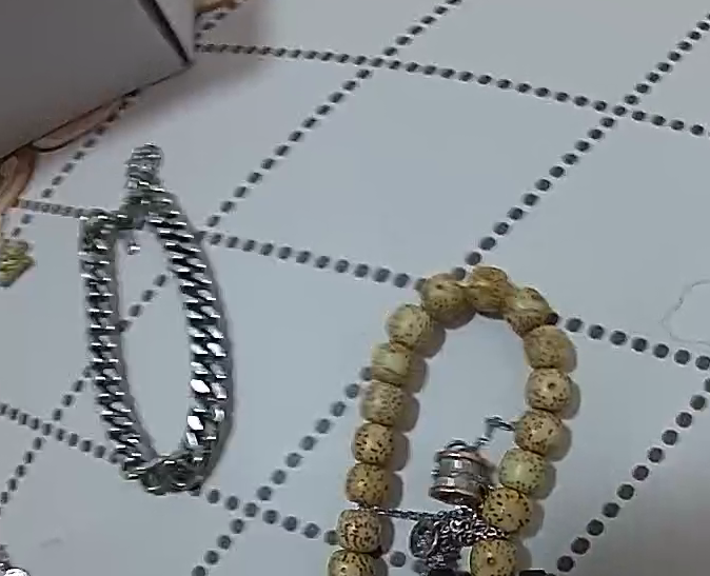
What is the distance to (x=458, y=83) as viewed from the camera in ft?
0.511

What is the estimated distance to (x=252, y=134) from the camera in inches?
6.49

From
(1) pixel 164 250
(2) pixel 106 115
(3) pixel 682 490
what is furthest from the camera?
(2) pixel 106 115

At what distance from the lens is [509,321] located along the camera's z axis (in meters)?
0.130

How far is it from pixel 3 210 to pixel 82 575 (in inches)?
4.40

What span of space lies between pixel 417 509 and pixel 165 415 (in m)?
0.062

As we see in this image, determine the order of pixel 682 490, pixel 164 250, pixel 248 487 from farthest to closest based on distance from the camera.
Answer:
1. pixel 164 250
2. pixel 248 487
3. pixel 682 490

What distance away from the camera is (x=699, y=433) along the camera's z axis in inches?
4.52

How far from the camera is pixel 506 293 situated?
0.431 feet

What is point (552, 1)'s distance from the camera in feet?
0.522

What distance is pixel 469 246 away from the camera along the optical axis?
0.140 m

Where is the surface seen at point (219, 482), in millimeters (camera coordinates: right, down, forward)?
(-31, 41, 136)

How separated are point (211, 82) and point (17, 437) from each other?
0.108 meters

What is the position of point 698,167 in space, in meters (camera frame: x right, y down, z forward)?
(0.077, -0.031, 0.134)

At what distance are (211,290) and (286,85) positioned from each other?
5.8cm

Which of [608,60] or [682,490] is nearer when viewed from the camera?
[682,490]

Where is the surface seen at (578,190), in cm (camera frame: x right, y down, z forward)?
(4.9, -2.3, 13.9)

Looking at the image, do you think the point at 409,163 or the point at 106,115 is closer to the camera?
the point at 409,163

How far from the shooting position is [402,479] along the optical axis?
0.127m

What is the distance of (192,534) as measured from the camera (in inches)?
5.27

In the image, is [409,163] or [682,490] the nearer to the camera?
[682,490]

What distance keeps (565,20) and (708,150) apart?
0.170 feet

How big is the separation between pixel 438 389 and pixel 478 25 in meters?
0.097
